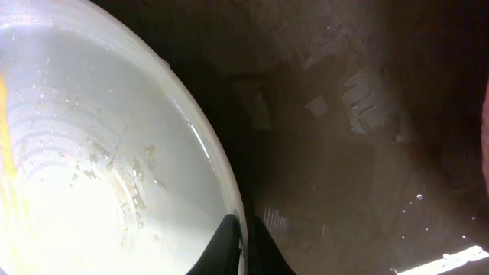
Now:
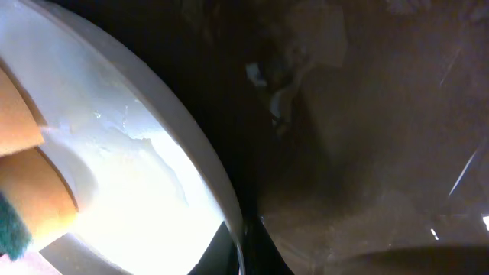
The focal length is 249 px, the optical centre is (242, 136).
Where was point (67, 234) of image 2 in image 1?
out of view
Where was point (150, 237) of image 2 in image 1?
out of view
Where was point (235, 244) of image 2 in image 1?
on the gripper
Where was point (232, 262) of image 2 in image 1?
on the gripper
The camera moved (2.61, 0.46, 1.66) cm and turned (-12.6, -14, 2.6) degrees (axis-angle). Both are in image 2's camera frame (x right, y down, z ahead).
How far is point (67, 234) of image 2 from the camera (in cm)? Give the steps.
Match in image 1: out of view, so can't triangulate
Estimated depth: about 16.5 cm
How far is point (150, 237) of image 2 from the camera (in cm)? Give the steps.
Match in image 1: out of view, so can't triangulate
Estimated depth: about 12.6 cm
